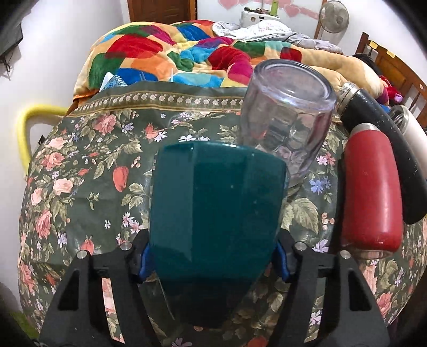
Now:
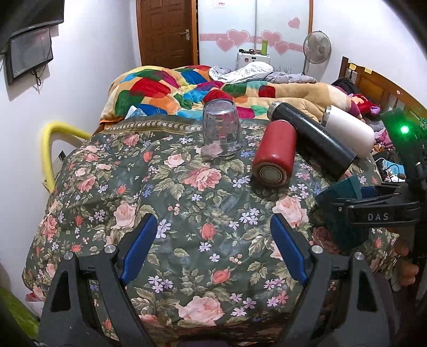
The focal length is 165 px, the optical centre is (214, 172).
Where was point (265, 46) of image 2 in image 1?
[275, 7]
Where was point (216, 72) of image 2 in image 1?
[221, 28]
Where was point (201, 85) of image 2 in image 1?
[204, 41]
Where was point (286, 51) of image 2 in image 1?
[297, 15]
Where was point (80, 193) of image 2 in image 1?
[39, 239]
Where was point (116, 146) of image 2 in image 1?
[86, 135]
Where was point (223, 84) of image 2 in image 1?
[233, 41]
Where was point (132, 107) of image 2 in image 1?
[108, 74]
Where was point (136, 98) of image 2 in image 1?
[114, 62]
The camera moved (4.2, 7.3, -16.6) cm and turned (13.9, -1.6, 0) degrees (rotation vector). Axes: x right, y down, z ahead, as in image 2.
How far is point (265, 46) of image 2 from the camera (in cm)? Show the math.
Same point in image 1: (275, 7)
Lens distortion: too large to triangulate
Depth by eye ≈ 132.3 cm
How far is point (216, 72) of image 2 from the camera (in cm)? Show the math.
Same point in image 1: (221, 28)
Lens distortion: too large to triangulate
Depth by eye ≈ 87.0 cm
